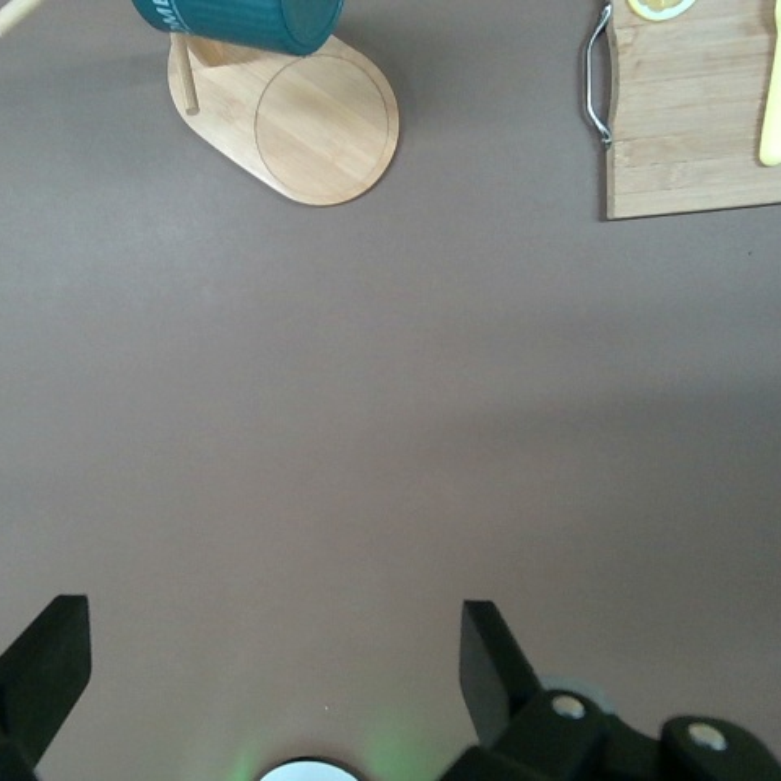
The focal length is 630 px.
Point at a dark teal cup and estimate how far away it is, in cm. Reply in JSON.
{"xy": [277, 25], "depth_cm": 31.4}
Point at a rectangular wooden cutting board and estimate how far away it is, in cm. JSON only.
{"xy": [690, 74], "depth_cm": 52.6}
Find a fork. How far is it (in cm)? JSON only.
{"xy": [770, 150], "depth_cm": 52.9}
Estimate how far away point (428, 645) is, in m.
0.670
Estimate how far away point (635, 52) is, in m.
0.525
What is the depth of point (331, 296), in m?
0.599
